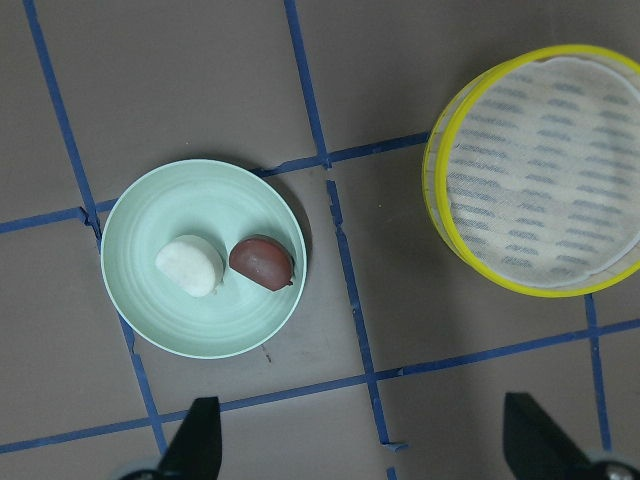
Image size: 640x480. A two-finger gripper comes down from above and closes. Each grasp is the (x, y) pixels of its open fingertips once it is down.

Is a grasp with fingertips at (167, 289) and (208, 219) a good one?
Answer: Yes

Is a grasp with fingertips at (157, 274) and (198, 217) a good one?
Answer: Yes

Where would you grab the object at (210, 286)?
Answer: [[154, 245], [225, 295]]

